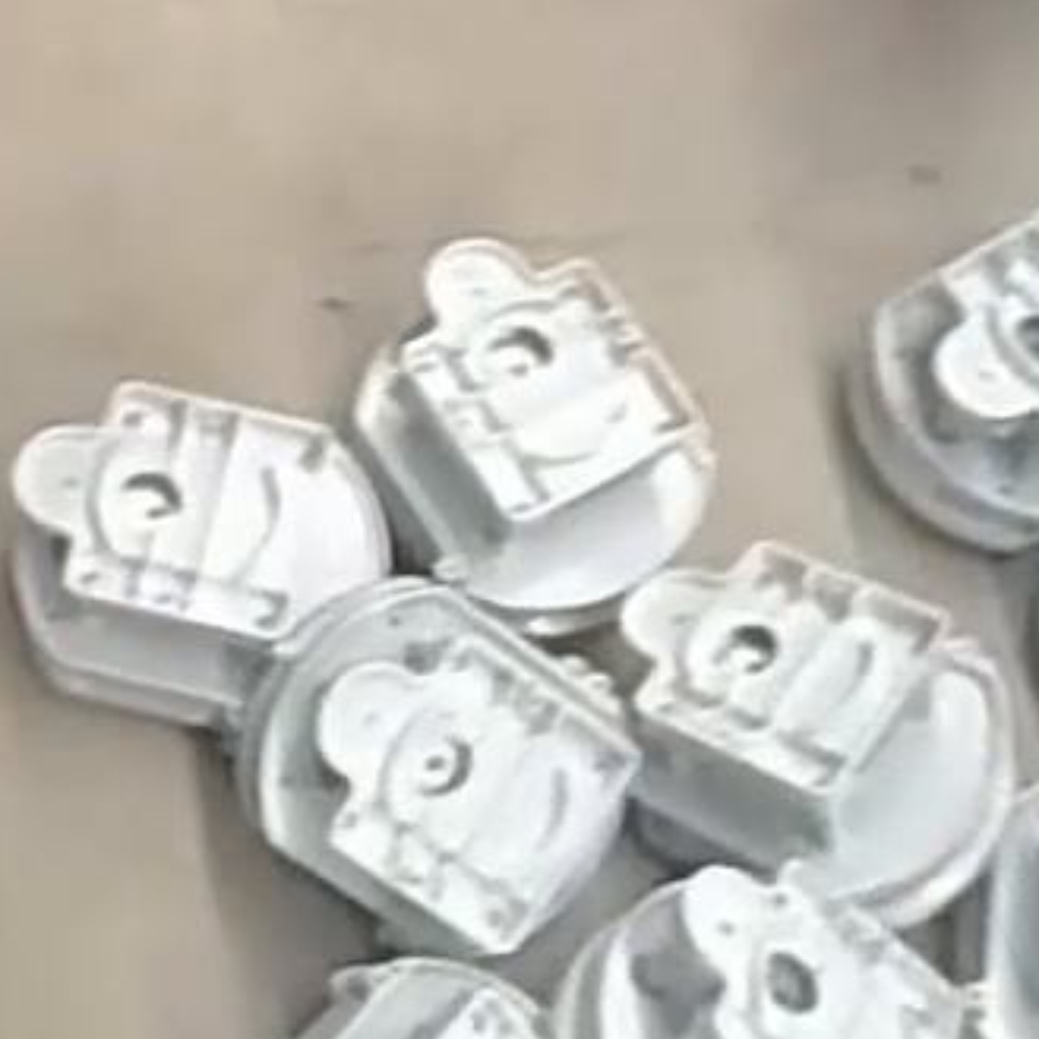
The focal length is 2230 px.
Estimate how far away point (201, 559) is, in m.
0.41
